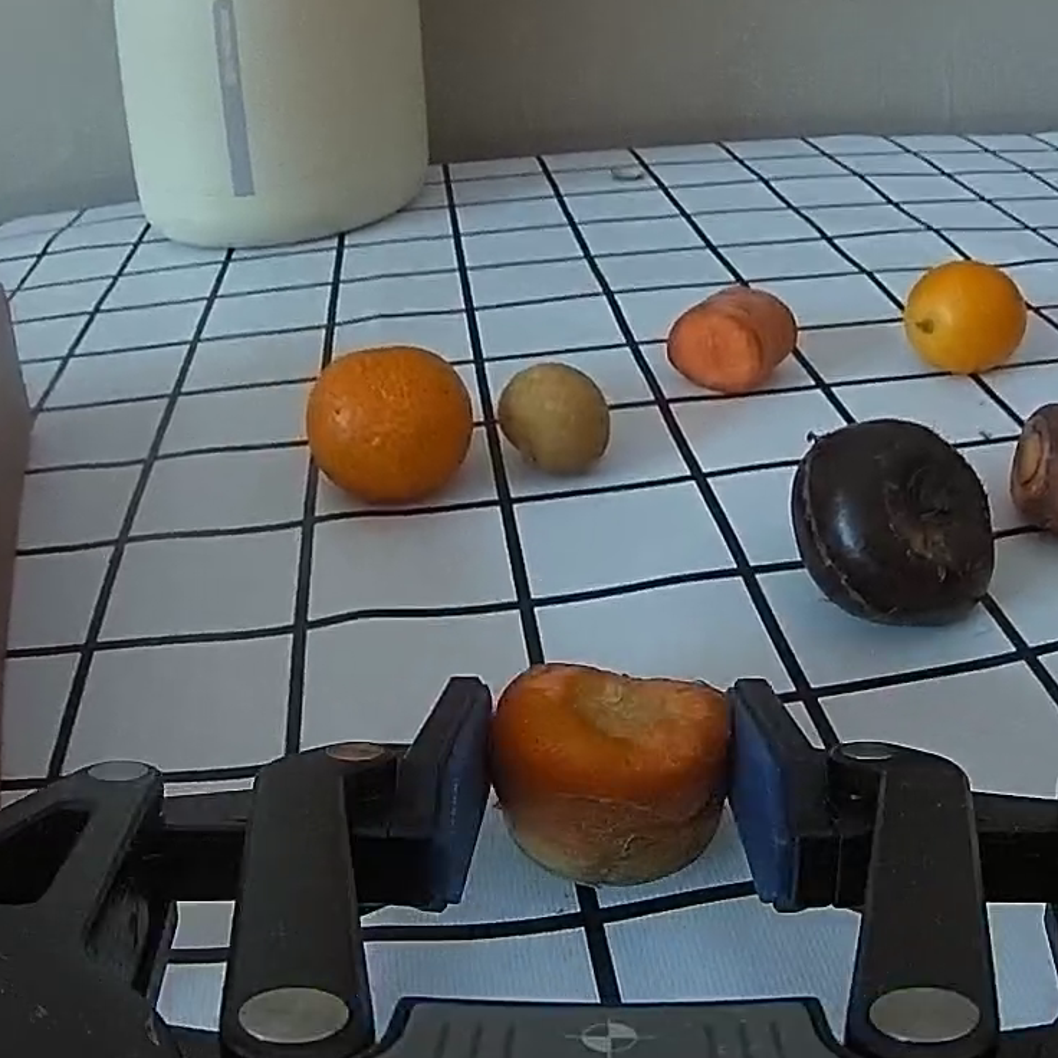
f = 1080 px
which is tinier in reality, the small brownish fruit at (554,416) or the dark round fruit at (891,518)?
the small brownish fruit

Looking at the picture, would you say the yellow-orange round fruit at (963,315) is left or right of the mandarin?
right

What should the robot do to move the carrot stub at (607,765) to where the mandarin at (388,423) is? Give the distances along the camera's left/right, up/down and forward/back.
0.049 meters to the left, 0.045 meters up and 0.108 meters forward

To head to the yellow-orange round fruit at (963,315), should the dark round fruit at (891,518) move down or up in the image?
up

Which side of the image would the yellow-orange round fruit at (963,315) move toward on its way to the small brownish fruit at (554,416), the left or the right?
left

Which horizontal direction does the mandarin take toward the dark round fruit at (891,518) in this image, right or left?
right

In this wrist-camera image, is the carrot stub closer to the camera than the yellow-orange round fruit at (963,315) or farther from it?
closer

